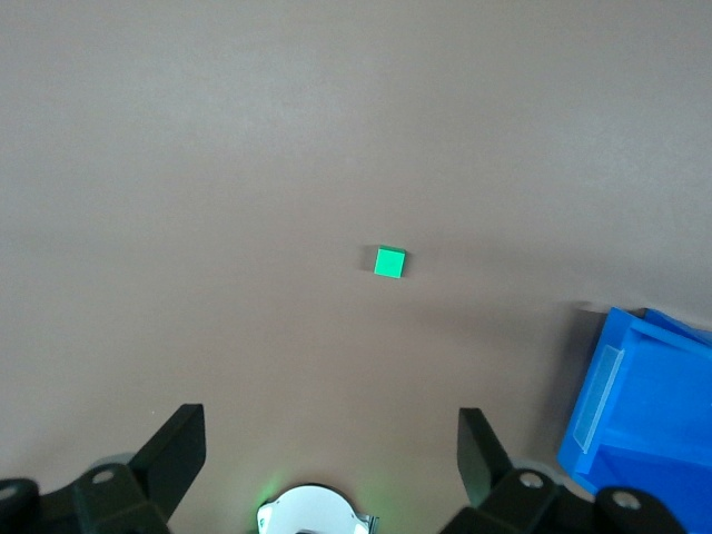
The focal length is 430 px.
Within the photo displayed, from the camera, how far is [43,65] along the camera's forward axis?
1.949 feet

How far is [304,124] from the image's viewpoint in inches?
22.87

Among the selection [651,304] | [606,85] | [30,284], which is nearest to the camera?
[606,85]

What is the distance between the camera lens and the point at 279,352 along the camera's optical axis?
2.171 ft

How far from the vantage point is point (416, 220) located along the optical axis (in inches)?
23.59

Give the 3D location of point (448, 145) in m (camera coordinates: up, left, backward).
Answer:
(0.168, -0.119, -0.572)

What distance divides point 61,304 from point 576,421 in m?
0.801

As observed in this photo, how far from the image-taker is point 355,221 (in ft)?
1.991

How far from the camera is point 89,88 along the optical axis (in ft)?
1.950

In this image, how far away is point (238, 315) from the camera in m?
0.653

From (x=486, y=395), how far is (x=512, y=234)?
0.245 metres

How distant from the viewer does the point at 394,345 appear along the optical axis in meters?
0.643

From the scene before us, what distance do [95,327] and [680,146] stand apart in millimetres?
878

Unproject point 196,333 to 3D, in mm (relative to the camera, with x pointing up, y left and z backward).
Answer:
(-95, 253, -666)

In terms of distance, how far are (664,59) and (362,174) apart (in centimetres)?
40.1

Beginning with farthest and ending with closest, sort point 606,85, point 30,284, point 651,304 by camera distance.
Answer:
point 30,284 → point 651,304 → point 606,85

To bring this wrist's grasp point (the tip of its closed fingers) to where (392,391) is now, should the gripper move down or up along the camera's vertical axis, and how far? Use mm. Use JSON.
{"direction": "down", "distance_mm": 120}

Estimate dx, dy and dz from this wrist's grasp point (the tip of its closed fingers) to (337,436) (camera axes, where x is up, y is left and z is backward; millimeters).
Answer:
(-201, 24, -522)

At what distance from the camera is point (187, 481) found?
0.449 ft

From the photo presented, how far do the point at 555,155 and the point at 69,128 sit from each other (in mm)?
676

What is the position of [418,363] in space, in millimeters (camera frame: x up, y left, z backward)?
(-137, -89, -646)

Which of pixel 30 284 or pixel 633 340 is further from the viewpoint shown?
pixel 30 284

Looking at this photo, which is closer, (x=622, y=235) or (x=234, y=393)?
(x=622, y=235)

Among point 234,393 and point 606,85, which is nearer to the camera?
point 606,85

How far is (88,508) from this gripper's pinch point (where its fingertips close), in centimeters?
8.7

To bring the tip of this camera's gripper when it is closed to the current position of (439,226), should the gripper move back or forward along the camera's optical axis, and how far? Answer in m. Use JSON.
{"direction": "forward", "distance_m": 0.433}

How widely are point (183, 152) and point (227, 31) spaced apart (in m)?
0.171
